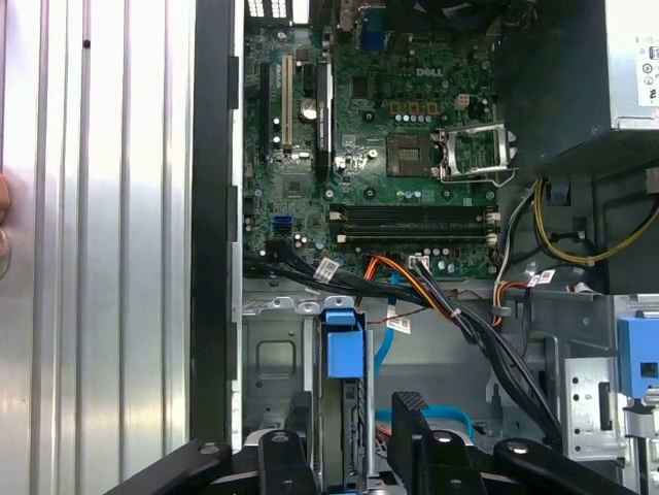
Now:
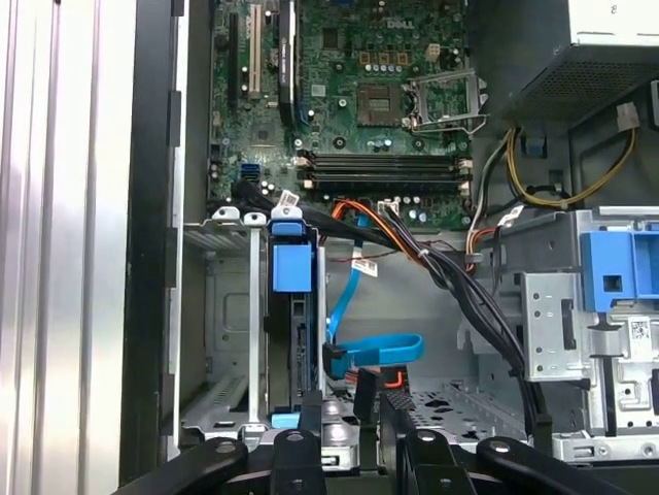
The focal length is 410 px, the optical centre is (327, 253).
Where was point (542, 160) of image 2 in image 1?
[566, 207]
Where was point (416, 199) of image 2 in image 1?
[445, 251]
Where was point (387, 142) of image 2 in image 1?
[417, 193]
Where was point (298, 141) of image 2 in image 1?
[329, 192]
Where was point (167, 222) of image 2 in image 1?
[226, 317]
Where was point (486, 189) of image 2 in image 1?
[512, 239]
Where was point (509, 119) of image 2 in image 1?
[537, 173]
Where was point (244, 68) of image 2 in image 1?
[276, 120]
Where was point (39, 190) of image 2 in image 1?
[73, 239]
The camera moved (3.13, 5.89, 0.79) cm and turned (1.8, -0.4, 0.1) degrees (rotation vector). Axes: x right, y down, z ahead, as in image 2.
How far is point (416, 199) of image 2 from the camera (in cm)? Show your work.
Same point in image 1: (445, 251)
Lens distortion: small
Corrected for the turn = (445, 251) rotated by (-1.8, 0.4, -0.1) degrees = (448, 264)
Shift in y = 264 − 199 = 65 px
Pixels from centre = 264 − 253 = 11 px
Depth = (focal length × move down − pixels from centre × move ahead) ÷ shift = (410 × 5.89 − 11 × 0.79) ÷ 65 = (2414.9 − 8.69) ÷ 65 = 2406.21 ÷ 65 = 37.0 cm
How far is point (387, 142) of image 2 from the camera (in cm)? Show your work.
Same point in image 1: (417, 193)
Lens distortion: small
Corrected for the turn = (417, 193) rotated by (-1.8, 0.4, -0.1) degrees = (420, 206)
Shift in y = 206 − 142 = 64 px
Pixels from centre = 206 − 253 = -47 px
Depth = (focal length × move down − pixels from centre × move ahead) ÷ shift = (410 × 5.89 − (-47) × 0.79) ÷ 64 = (2414.9 − (-37.13)) ÷ 64 = 2452.03 ÷ 64 = 38.3 cm
